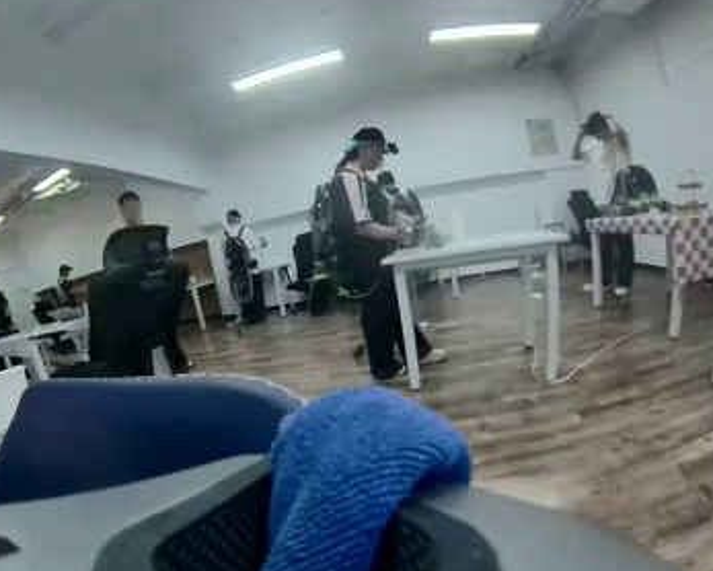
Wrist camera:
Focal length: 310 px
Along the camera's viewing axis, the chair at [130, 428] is 5.8 inches out.
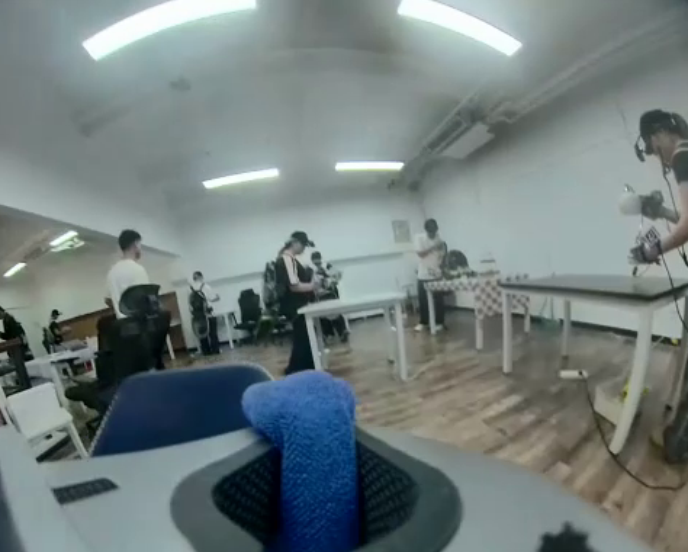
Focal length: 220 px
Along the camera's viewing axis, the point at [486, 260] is 114.4 inches out.
